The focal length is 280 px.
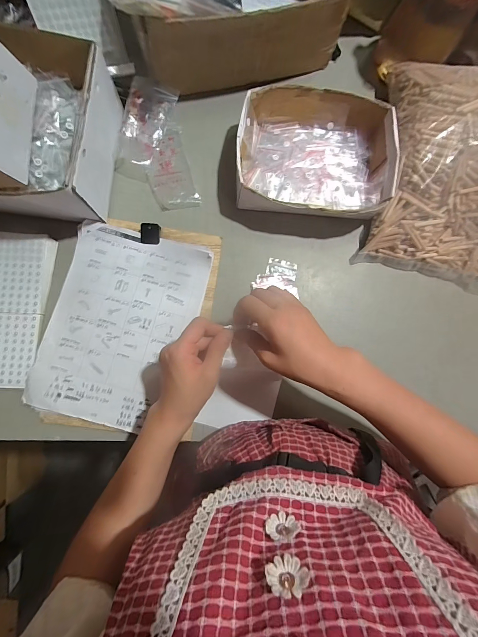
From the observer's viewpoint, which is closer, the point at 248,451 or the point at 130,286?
the point at 248,451

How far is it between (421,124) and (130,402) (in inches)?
23.91

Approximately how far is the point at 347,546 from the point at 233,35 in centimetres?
61.0

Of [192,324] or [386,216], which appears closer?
[192,324]

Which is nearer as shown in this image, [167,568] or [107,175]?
[167,568]

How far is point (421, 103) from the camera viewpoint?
1.422 feet

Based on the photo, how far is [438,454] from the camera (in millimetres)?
282

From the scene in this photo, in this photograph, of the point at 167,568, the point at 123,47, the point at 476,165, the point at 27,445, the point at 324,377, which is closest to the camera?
the point at 167,568

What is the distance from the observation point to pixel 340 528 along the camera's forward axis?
0.216 metres

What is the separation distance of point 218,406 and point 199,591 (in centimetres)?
26.0

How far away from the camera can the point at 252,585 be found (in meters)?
0.186

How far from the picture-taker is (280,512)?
22.6 cm

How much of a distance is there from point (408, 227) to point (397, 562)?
1.400ft

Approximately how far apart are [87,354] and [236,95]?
1.600 ft

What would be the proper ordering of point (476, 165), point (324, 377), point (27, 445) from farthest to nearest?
1. point (27, 445)
2. point (476, 165)
3. point (324, 377)

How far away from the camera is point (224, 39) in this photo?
1.336 feet

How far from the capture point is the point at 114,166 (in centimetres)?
45.1

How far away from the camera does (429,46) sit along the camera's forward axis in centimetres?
47.2

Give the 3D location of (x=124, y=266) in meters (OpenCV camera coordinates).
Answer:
(-0.178, -0.081, 0.437)

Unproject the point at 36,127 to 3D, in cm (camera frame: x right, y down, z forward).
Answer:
(-27.7, -26.2, 38.4)

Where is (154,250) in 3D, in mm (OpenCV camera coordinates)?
(-134, -108, 444)

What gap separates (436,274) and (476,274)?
6.6 cm

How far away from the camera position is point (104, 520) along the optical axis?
31.5 cm
